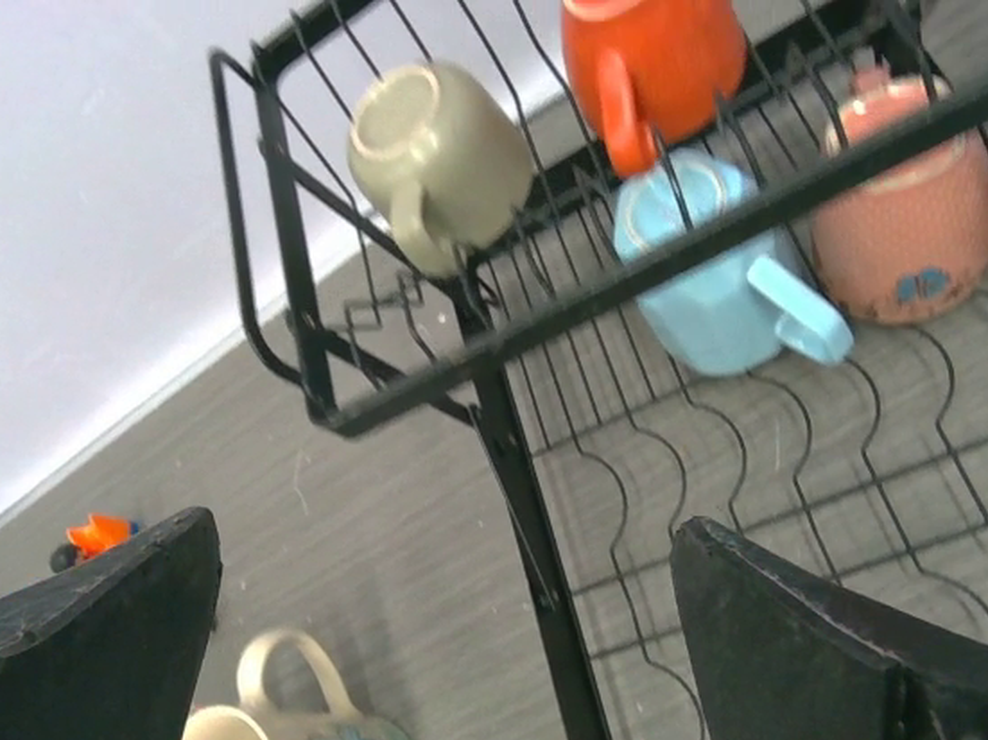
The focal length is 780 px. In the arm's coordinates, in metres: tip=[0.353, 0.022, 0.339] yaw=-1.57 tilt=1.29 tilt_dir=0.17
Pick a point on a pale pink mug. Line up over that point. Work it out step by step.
Pale pink mug: at (902, 232)
Where the gripper would land: (760, 661)
Error right in the picture ≈ 0.101 m
Error up in the picture ≈ 0.165 m
Picture right, in the arm's axes = (cos(yaw), sin(yaw)) = (cos(-1.57), sin(-1.57)) = (0.001, -1.000)
Picture up, in the arm's axes = (-sin(yaw), cos(yaw)) = (1.000, 0.001)
Move = error right × picture right + error up × picture up = 0.101 × (0.001, -1.000) + 0.165 × (1.000, 0.001) = (0.165, -0.101) m
Goal = tip + move = (0.353, 0.022) + (0.165, -0.101) = (0.518, -0.079) m
Distance to move = √(0.165² + (-0.101)²) = 0.193 m
Lined up to begin with (within 0.02 m)? 0.193 ≥ 0.02, so no
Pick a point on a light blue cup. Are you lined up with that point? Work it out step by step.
Light blue cup: at (734, 312)
Where the gripper would land: (760, 661)
Error right in the picture ≈ 0.026 m (measured parallel to the ground, though from here the point appears left of the landing spot)
Error up in the picture ≈ 0.153 m
Picture right, in the arm's axes = (cos(yaw), sin(yaw)) = (cos(-1.57), sin(-1.57)) = (0.001, -1.000)
Picture up, in the arm's axes = (-sin(yaw), cos(yaw)) = (1.000, 0.001)
Move = error right × picture right + error up × picture up = 0.026 × (0.001, -1.000) + 0.153 × (1.000, 0.001) = (0.153, -0.026) m
Goal = tip + move = (0.353, 0.022) + (0.153, -0.026) = (0.506, -0.004) m
Distance to move = √(0.153² + (-0.026)²) = 0.155 m
Lined up (within 0.02 m)? 0.155 ≥ 0.02, so no
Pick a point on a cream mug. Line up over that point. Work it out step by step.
Cream mug: at (438, 153)
Where the gripper would land: (760, 661)
Error right in the picture ≈ -0.045 m
Error up in the picture ≈ 0.165 m
Picture right, in the arm's axes = (cos(yaw), sin(yaw)) = (cos(-1.57), sin(-1.57)) = (0.001, -1.000)
Picture up, in the arm's axes = (-sin(yaw), cos(yaw)) = (1.000, 0.001)
Move = error right × picture right + error up × picture up = -0.045 × (0.001, -1.000) + 0.165 × (1.000, 0.001) = (0.165, 0.045) m
Goal = tip + move = (0.353, 0.022) + (0.165, 0.045) = (0.518, 0.067) m
Distance to move = √(0.165² + 0.045²) = 0.171 m
Lined up to begin with (within 0.02 m)? 0.171 ≥ 0.02, so no
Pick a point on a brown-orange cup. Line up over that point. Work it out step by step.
Brown-orange cup: at (655, 52)
Where the gripper would land: (760, 661)
Error right in the picture ≈ 0.035 m (measured parallel to the ground, though from here the point appears left of the landing spot)
Error up in the picture ≈ 0.179 m
Picture right, in the arm's axes = (cos(yaw), sin(yaw)) = (cos(-1.57), sin(-1.57)) = (0.001, -1.000)
Picture up, in the arm's axes = (-sin(yaw), cos(yaw)) = (1.000, 0.001)
Move = error right × picture right + error up × picture up = 0.035 × (0.001, -1.000) + 0.179 × (1.000, 0.001) = (0.179, -0.035) m
Goal = tip + move = (0.353, 0.022) + (0.179, -0.035) = (0.532, -0.013) m
Distance to move = √(0.179² + (-0.035)²) = 0.182 m
Lined up to begin with (within 0.02 m)? 0.182 ≥ 0.02, so no
